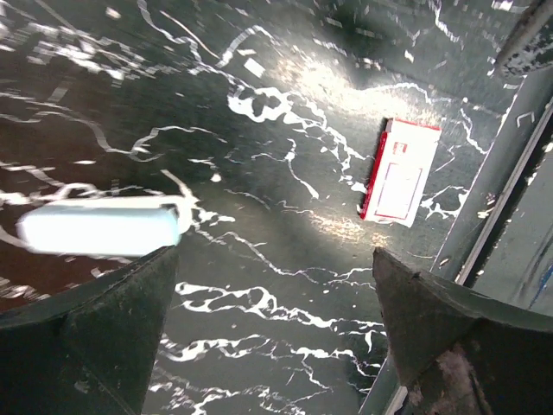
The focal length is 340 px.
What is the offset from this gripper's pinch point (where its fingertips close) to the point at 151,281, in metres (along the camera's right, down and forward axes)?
(-0.043, 0.006, -0.030)

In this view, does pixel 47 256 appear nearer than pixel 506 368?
No

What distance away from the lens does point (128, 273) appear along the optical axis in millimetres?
106

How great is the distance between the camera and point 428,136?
244mm

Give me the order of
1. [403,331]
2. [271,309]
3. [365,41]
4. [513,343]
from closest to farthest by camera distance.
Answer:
[513,343], [403,331], [365,41], [271,309]

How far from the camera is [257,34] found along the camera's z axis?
227mm

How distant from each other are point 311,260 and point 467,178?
0.464 feet

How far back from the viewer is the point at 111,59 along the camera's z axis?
0.23 metres

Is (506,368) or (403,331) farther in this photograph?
(403,331)

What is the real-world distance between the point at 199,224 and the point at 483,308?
215 mm

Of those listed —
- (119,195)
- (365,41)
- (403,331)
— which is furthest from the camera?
(119,195)

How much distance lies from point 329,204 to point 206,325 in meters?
0.15

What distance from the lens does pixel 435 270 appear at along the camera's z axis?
30.2cm

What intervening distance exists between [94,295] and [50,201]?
0.679 ft

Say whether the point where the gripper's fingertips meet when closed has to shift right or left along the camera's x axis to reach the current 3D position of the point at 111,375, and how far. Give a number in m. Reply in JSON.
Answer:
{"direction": "left", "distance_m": 0.044}

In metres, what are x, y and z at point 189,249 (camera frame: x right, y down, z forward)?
(-0.071, 0.031, 0.270)

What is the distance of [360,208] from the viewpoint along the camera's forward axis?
0.884 ft

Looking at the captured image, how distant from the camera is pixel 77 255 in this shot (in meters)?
0.27

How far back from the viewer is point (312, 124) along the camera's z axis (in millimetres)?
247

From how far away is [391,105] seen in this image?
245 millimetres

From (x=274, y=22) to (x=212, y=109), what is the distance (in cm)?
7.2

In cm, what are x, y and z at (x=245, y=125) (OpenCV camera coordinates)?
(-2.3, -6.2, 24.4)

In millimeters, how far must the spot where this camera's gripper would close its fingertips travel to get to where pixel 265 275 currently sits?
137

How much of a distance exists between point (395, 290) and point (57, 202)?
9.80 inches

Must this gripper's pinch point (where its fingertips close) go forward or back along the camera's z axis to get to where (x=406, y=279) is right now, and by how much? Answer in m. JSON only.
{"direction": "back", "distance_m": 0.038}

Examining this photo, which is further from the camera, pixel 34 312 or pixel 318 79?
pixel 318 79

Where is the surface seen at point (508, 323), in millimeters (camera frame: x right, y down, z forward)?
(46, 23, 67)
